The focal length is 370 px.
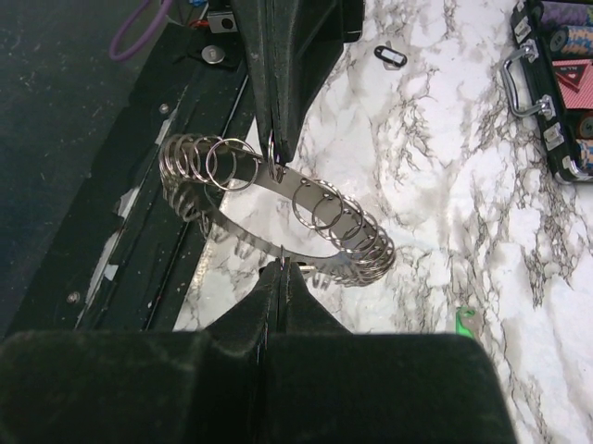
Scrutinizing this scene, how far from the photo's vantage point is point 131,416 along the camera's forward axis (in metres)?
0.030

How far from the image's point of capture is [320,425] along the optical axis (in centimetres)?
2.9

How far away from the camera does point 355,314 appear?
38.8 cm

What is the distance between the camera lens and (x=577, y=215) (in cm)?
45.6

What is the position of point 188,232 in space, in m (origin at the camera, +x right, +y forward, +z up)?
(-0.122, 0.402, -0.010)

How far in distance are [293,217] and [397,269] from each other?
13.1cm

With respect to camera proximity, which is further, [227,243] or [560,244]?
[560,244]

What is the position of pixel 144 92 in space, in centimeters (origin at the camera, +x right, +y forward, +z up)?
(-19.4, 45.2, 16.4)

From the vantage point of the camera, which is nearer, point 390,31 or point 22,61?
point 22,61

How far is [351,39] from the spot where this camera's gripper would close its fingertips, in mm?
121

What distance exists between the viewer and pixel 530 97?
0.511 metres

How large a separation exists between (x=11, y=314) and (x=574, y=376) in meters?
0.586

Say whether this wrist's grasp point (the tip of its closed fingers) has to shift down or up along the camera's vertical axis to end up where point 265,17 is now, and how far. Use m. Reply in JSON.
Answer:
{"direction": "up", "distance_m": 0.094}

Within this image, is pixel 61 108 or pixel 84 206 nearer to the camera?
pixel 84 206

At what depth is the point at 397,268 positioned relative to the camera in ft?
1.344

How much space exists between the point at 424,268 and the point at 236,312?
0.356 meters

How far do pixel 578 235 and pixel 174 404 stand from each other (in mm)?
548

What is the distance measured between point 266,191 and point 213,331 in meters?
0.351

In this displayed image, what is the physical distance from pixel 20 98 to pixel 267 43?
451mm

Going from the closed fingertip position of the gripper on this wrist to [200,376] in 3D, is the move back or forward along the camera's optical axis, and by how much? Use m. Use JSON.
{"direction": "back", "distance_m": 0.110}

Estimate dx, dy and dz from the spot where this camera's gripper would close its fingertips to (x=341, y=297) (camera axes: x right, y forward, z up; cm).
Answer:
(5.2, 24.4, -6.0)

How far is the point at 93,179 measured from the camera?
1.341ft

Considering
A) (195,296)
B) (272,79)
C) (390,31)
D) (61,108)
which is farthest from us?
(390,31)

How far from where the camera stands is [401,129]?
47.4cm

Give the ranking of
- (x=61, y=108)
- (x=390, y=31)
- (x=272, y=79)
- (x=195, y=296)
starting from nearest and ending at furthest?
(x=272, y=79)
(x=195, y=296)
(x=61, y=108)
(x=390, y=31)

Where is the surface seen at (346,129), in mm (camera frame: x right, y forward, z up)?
(62, 466, 122)

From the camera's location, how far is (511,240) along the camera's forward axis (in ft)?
1.428
